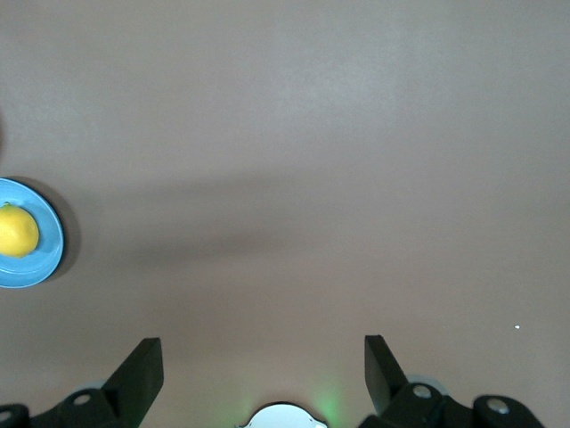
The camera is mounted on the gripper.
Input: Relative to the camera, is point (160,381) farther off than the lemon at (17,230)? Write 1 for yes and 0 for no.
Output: 0
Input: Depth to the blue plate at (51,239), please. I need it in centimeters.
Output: Roughly 59.8 cm.
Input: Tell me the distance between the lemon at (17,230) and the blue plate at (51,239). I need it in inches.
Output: Estimated: 2.2 in.
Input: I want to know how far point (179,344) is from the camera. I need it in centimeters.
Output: Estimated at 66.4 cm.
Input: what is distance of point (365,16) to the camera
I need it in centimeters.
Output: Looks like 52.4 cm.
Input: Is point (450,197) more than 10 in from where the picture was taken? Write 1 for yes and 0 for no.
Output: 1
